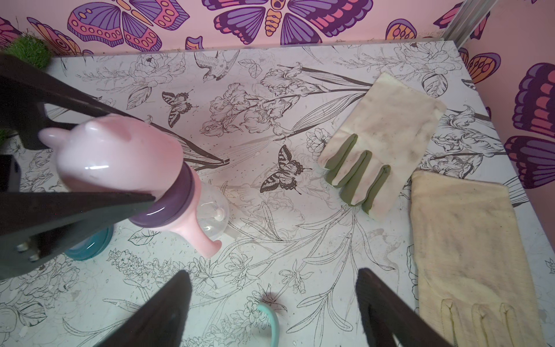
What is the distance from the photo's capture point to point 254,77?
424 mm

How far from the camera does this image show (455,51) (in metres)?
0.409

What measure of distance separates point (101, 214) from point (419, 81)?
0.515m

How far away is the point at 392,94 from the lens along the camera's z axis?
0.369 m

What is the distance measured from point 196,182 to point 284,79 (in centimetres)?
30.9

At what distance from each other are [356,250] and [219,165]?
0.828 ft

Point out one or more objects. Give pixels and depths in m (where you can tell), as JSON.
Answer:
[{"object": "pink baby bottle", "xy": [207, 210]}, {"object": "purple collar", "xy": [168, 207], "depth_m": 0.172}]

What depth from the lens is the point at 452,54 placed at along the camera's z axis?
0.406 meters

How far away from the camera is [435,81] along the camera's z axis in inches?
15.04

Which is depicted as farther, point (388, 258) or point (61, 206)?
point (388, 258)

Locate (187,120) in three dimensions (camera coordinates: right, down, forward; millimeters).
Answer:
(-170, -93, 391)

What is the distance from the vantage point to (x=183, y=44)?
49.4 centimetres

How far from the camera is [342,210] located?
0.982 feet

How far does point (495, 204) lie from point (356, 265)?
0.216 metres

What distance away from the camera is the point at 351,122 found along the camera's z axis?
35.3 centimetres

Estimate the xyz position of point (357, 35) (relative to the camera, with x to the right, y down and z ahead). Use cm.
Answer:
(20.3, -29.9, 46.3)

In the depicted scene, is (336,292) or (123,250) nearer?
(336,292)

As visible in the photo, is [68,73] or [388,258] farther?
[68,73]
